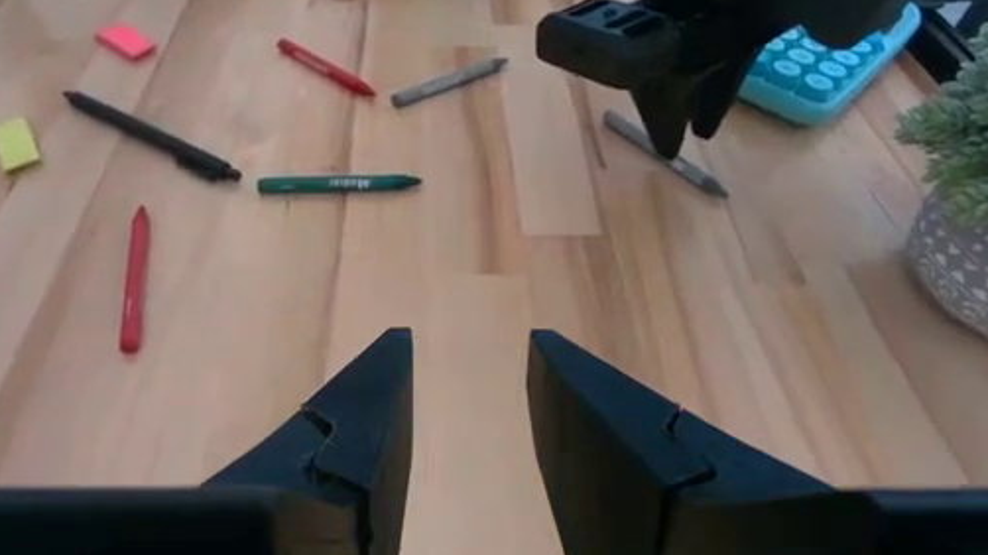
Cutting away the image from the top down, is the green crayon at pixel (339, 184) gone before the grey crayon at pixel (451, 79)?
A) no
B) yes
A
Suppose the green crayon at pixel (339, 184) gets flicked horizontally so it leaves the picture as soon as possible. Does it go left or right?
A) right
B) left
B
